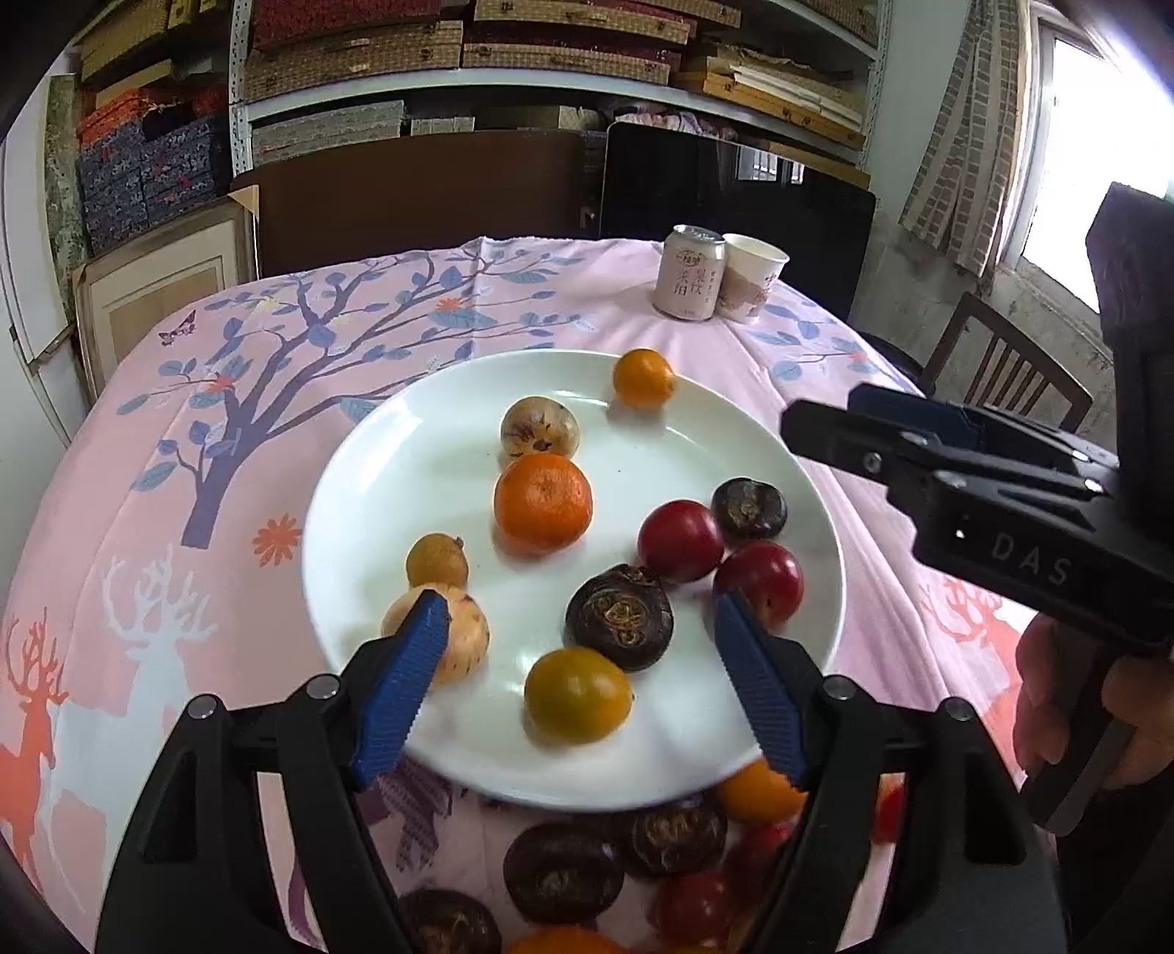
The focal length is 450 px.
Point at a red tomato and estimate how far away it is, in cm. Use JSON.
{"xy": [679, 544], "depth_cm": 18.9}
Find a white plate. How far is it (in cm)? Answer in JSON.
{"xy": [413, 472], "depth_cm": 23.2}
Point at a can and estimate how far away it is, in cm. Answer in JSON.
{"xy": [687, 289], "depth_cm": 40.8}
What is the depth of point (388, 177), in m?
0.82
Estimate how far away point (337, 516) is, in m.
0.19
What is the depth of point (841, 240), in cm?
114.5
